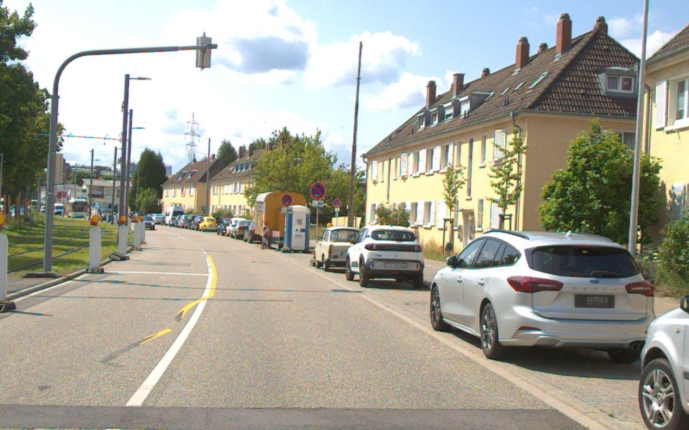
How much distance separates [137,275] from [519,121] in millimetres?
20906

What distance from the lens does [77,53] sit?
21.3 m

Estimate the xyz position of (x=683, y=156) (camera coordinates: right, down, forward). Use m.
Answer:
(9.38, -1.55, 25.10)

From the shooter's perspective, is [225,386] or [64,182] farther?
[64,182]

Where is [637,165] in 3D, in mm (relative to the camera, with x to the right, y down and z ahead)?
(7001, -1141, 21584)

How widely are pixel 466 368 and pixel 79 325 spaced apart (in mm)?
5803

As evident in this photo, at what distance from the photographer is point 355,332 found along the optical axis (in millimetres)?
12417

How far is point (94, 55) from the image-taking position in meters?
21.4

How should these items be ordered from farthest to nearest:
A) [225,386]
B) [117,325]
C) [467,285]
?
[117,325] > [467,285] > [225,386]

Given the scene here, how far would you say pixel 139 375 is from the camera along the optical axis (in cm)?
858

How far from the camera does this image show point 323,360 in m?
9.88

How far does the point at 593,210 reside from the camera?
2484 centimetres

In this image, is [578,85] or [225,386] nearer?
[225,386]

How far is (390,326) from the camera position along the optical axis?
1325cm

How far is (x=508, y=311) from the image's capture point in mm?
9897

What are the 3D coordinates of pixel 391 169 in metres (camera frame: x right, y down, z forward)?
(3.11, -2.90, 59.17)

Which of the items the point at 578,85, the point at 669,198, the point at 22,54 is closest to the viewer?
the point at 669,198

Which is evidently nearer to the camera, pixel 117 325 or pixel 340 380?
pixel 340 380

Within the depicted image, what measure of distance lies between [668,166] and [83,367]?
21.0m

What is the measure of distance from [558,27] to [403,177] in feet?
53.8

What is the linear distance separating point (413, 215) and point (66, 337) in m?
43.5

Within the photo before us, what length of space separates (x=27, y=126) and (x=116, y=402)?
6129 cm

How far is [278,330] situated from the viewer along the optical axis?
41.0 ft
